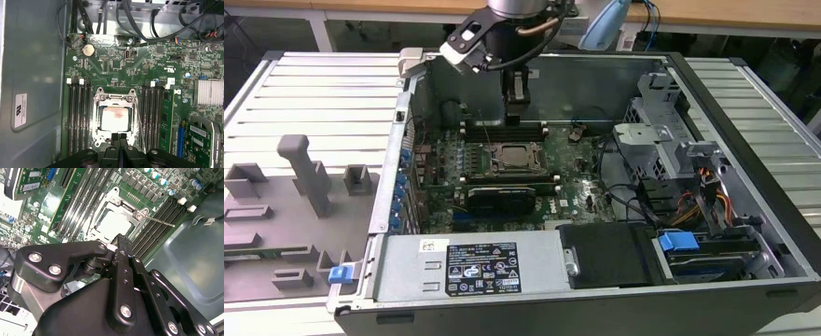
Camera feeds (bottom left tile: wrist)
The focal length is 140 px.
1. Taking the spot at pixel (x=190, y=277) as the closer one, how much farther is the spot at pixel (x=159, y=265)?
0.063 m
2. What's the camera's distance to the spot at pixel (x=45, y=315)?
0.053 m
3. How much is the distance from the spot at pixel (x=45, y=315) to the cpu near (x=112, y=223)?
0.183 m
4. How far are the spot at pixel (x=21, y=239) and the spot at pixel (x=159, y=265) from each other?
0.242 m
5. Guess how far the cpu near (x=112, y=223) is from the lens.
0.220 m
6. Estimate the camera's range to the spot at pixel (x=115, y=206).
0.207 m
7. camera to the spot at pixel (x=21, y=239) distance pls
0.244 m
